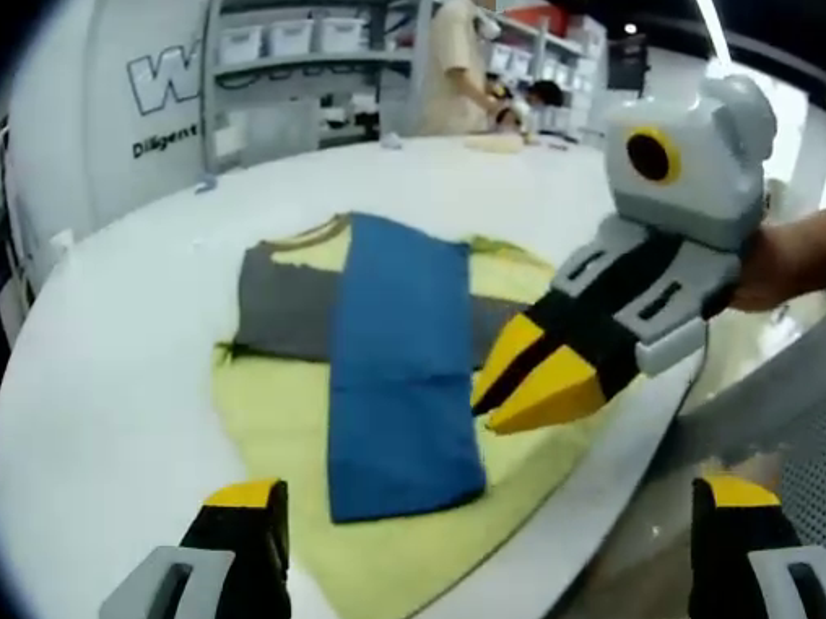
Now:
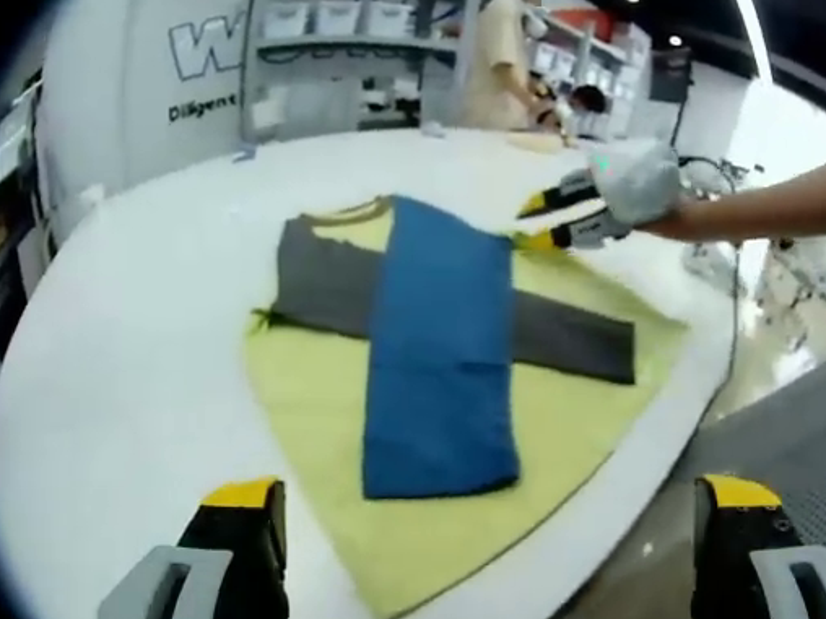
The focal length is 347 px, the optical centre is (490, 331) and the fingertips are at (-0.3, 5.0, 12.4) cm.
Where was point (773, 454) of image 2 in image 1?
[761, 430]
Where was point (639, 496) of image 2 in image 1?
[621, 493]
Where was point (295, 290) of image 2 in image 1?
[255, 318]
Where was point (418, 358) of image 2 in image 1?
[380, 376]
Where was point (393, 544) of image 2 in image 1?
[365, 566]
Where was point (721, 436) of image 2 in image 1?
[705, 417]
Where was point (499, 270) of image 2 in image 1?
[458, 277]
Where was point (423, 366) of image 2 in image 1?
[385, 383]
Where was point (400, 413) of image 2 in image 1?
[364, 433]
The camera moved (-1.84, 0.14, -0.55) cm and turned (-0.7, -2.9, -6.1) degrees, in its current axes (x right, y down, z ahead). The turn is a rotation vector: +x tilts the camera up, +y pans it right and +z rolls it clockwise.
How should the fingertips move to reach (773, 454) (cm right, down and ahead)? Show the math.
In image 1: (761, 430)
Lens distortion: too large to triangulate
Depth by eye ≈ 18.1 cm
Right of the camera ≈ 20.9 cm
Down from the camera ≈ 9.1 cm
Offset = (right, down, depth) - fingertips = (20.9, 9.1, 18.1) - (-0.3, 5.0, 12.4) = (21.2, 4.1, 5.7) cm
Is that point where the fingertips would close? no
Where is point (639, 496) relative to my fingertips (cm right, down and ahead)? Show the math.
In image 1: (621, 493)
Lens distortion: too large to triangulate
Depth by eye ≈ 19.0 cm
Right of the camera ≈ 9.6 cm
Down from the camera ≈ 10.6 cm
Offset = (right, down, depth) - fingertips = (9.6, 10.6, 19.0) - (-0.3, 5.0, 12.4) = (9.9, 5.6, 6.6) cm
Is that point where the fingertips would close? no
